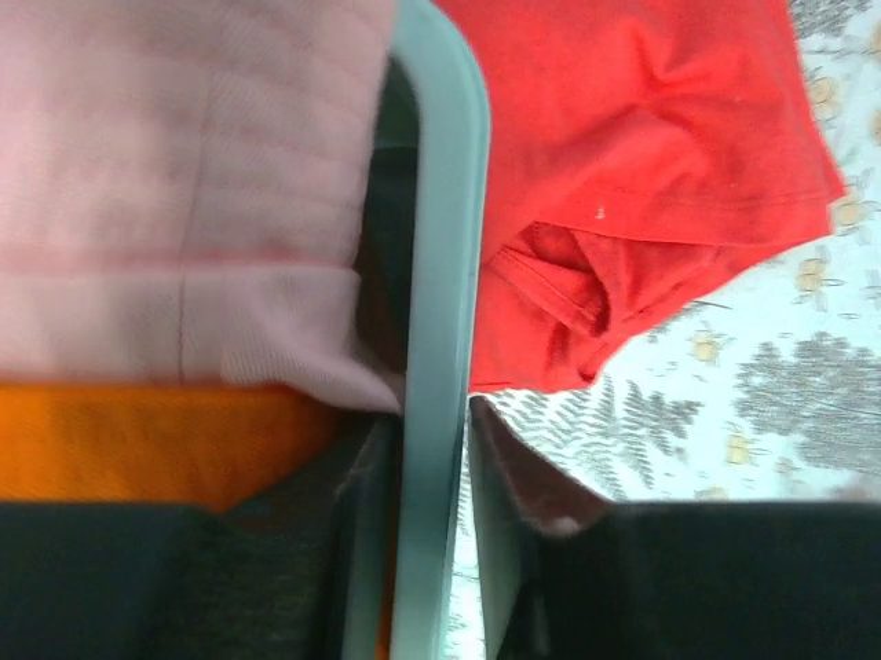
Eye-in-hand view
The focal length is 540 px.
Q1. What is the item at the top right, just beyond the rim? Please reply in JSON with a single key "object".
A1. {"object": "red folded cloth or garment"}

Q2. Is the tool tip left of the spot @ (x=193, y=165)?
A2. no

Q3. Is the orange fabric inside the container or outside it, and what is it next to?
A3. The orange fabric is inside the container, next to the pale pink fabric.

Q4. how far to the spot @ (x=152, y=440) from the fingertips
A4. around 7.0 cm

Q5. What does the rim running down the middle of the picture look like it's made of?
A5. It looks like it's made of smooth plastic.

